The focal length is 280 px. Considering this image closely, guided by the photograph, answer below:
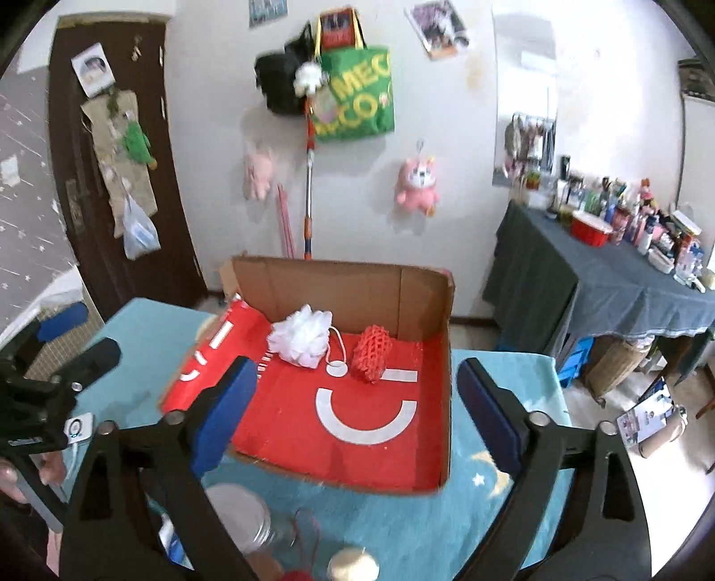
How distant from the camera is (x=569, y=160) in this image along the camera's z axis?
864 millimetres

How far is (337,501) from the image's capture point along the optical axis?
0.783ft

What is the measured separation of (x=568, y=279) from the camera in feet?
1.851

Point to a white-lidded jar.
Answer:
[234,509]

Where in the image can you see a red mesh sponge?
[370, 353]

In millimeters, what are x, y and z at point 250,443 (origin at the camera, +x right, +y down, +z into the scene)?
(-135, 204, 294)

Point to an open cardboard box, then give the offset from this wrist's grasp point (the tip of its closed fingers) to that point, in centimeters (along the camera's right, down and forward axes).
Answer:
(339, 286), offset (-2.4, -3.5, 28.7)

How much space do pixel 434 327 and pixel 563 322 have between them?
1.476 ft

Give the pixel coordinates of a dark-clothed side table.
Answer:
[603, 277]

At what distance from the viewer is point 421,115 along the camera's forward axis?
0.970 m

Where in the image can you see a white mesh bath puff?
[299, 335]

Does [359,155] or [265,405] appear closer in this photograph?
[265,405]

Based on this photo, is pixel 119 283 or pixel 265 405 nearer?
pixel 265 405

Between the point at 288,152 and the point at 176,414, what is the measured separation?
4.351 feet

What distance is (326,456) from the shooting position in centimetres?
28.6

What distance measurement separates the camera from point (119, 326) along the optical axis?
19.20 inches

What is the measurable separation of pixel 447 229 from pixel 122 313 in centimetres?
129.8

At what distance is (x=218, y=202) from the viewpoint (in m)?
1.408

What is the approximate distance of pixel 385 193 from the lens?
120.1cm

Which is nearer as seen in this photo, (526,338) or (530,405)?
(530,405)

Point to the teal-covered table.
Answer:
(491, 514)

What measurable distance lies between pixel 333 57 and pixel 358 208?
708 millimetres

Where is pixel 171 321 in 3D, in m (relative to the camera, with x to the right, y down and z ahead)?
(-0.404, 0.080, 0.508)
